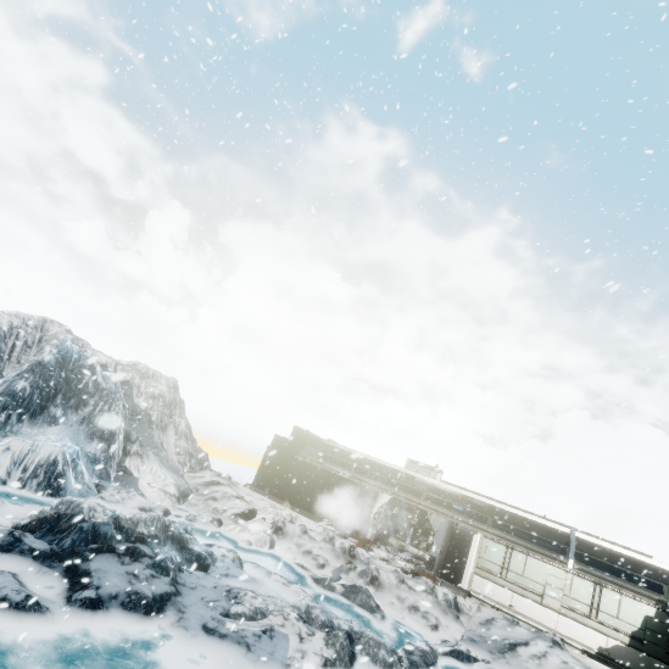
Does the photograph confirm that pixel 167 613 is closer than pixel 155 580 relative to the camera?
Yes

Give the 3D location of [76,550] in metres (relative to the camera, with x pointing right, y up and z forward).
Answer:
(-6.14, -5.19, 9.06)

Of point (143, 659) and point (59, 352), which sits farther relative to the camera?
point (59, 352)

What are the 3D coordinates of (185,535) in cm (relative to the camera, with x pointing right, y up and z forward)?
(-470, -644, 1205)

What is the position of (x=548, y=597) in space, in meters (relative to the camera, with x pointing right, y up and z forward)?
(9.51, -11.78, 16.63)

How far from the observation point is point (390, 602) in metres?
14.9

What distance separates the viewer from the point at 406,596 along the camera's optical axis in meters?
15.3

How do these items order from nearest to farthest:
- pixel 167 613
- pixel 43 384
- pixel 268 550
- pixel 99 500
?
pixel 167 613
pixel 99 500
pixel 268 550
pixel 43 384

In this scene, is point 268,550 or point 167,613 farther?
point 268,550

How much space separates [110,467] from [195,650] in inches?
472

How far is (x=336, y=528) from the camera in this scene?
2134 centimetres

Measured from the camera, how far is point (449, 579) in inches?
734

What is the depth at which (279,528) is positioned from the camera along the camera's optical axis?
58.6ft

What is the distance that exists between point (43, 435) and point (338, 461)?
2033 centimetres

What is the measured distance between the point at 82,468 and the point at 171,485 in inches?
168

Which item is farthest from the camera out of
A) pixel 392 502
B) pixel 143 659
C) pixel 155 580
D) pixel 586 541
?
pixel 392 502

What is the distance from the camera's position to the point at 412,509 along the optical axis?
28.4 meters

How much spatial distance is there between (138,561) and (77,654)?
2.89 meters

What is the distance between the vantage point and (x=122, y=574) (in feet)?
29.2

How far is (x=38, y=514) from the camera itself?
9.78m

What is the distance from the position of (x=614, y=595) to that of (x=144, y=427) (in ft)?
79.7

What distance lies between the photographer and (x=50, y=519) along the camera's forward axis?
9.77 meters

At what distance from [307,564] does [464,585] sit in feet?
26.8
